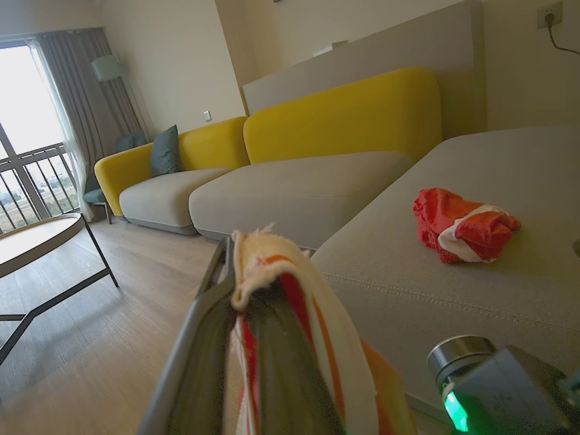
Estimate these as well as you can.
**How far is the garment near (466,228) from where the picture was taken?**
around 40.6 cm

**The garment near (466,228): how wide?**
around 15.2 cm

